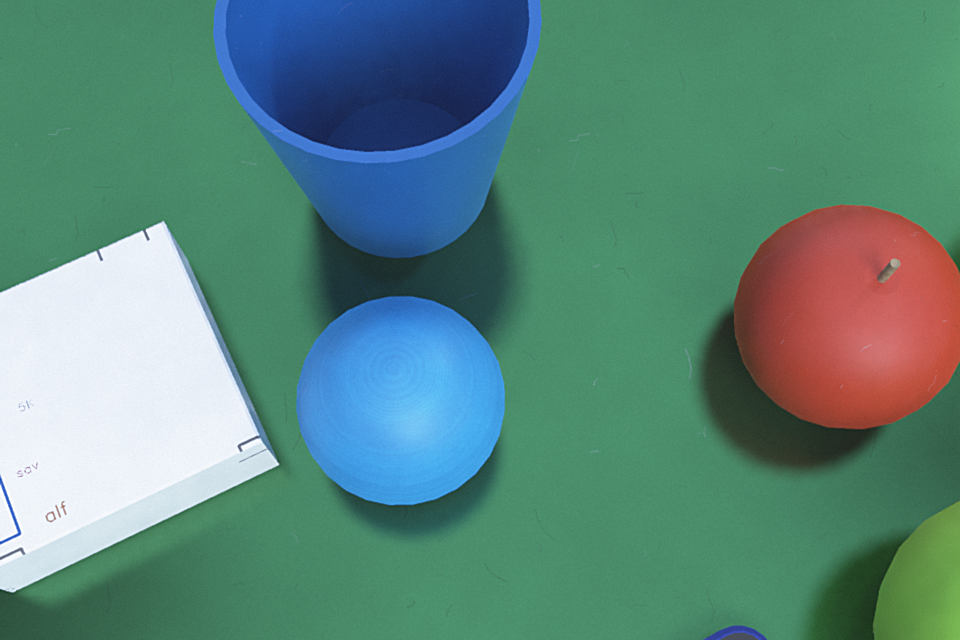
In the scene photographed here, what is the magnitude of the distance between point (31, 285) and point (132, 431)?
0.176ft

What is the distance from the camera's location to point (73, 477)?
1.002 feet

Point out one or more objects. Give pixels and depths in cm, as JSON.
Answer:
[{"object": "cup", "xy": [383, 104], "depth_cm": 37.3}]

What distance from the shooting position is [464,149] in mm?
282

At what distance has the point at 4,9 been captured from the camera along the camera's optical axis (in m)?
0.390

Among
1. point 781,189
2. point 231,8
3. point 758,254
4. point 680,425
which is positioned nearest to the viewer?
point 231,8

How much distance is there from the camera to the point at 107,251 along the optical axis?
1.074 feet

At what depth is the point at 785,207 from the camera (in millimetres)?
364

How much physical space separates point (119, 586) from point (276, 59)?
15.5cm

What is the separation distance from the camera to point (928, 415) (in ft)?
1.119

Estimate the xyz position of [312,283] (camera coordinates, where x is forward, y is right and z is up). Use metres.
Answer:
(0.356, -0.052, 0.011)

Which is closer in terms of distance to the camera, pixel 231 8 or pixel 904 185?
pixel 231 8

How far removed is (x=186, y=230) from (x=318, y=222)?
0.137 ft

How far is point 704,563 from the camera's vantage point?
32.7 cm

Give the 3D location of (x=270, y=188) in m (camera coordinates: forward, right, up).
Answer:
(0.367, -0.067, 0.042)

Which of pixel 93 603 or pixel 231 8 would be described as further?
pixel 93 603

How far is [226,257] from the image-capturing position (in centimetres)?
35.9

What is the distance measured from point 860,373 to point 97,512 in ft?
0.664
